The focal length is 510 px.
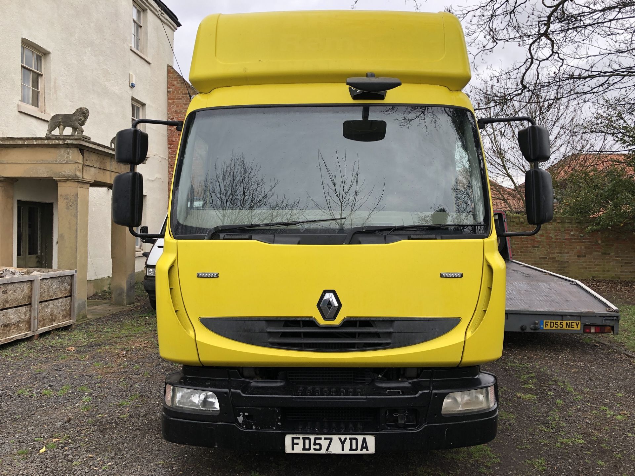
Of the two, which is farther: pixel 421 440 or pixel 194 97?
pixel 194 97

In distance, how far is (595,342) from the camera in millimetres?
7859

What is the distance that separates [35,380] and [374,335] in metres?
4.45

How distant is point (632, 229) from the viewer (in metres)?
15.2

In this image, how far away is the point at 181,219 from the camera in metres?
3.12

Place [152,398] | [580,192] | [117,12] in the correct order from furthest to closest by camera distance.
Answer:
[580,192] → [117,12] → [152,398]

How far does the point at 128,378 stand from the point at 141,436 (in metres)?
1.77

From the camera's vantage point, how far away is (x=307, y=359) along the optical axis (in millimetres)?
2818

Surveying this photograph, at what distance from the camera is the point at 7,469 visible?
349 centimetres

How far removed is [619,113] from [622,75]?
3.48 meters

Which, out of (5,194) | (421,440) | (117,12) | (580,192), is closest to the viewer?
(421,440)

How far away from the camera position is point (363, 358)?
111 inches

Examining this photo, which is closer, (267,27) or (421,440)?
(421,440)

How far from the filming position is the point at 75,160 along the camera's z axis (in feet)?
28.1

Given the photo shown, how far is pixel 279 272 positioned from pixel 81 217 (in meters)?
7.04

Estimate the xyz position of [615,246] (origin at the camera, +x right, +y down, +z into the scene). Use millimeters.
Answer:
(9148, 249, 15734)

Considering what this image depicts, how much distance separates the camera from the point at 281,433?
2.82m

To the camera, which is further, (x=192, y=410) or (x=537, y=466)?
(x=537, y=466)

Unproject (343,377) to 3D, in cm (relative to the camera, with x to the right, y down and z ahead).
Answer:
(15, 80, 292)

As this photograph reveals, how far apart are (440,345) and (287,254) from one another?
0.99 metres

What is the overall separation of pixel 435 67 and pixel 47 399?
4.61m

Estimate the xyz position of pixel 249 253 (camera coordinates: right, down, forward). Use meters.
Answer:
(-0.38, 0.09, 2.90)

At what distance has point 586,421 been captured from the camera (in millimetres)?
4500
